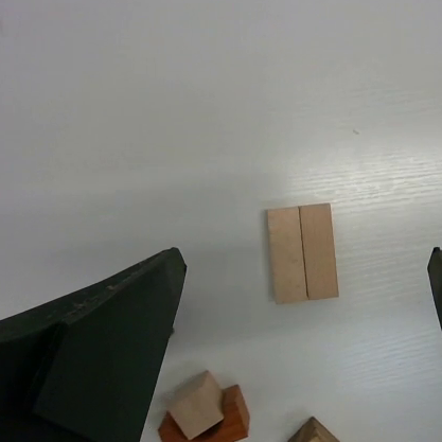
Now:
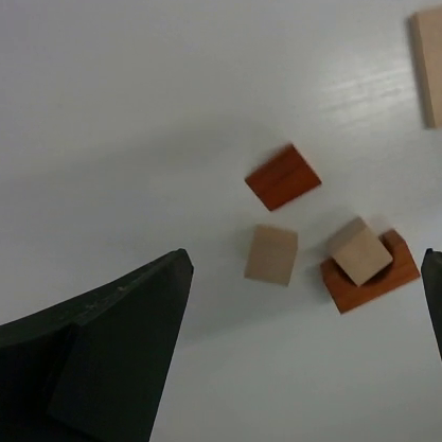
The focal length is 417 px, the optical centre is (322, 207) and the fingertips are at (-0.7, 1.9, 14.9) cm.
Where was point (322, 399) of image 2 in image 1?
out of view
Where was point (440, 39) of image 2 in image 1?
[286, 234]
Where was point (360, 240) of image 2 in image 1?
[196, 397]
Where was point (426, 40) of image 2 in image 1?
[274, 233]
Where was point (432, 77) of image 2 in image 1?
[277, 263]
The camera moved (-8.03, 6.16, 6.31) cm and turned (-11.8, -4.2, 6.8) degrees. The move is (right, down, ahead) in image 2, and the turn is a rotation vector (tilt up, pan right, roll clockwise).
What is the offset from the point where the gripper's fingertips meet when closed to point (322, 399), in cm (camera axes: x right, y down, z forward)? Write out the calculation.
In image 1: out of view, so can't triangulate
Depth by eye: about 32.0 cm
Right of the camera = (x - centre x) * depth / focal length = (322 - 322) * 32.0 / 417 = 0.0 cm
Down from the camera = (y - centre y) * depth / focal length = (399 - 207) * 32.0 / 417 = 14.7 cm
From the fingertips = (right, down, depth) - fingertips = (0.0, 14.7, 32.0) - (-0.7, 1.9, 14.9) = (0.7, 12.8, 17.1) cm
If I closed now, would that point be between the fingertips? no
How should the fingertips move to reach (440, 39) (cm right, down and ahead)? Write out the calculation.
In image 1: (286, 234)
Lens distortion: small
Corrected for the turn = (286, 234) rotated by (11.8, 4.2, -6.8) degrees = (315, 150)
Parallax in x = 315 - 440 = -125 px
Pixels from centre = 315 - 322 = -7 px
Depth = (focal length * move right - pixels from centre * move ahead) / parallax = (417 * (-8.03) - (-7) * 6.31) / (-125) = (-3348.51 - (-44.17)) / (-125) = -3304.34 / (-125) = 26.4 cm
Right of the camera = (x - centre x) * depth / focal length = (440 - 322) * 26.4 / 417 = 7.5 cm
Down from the camera = (y - centre y) * depth / focal length = (39 - 207) * 26.4 / 417 = -10.6 cm
From the fingertips = (right, down, depth) - fingertips = (7.5, -10.6, 26.4) - (-0.7, 1.9, 14.9) = (8.2, -12.5, 11.5) cm
If I closed now, would that point be between the fingertips? no
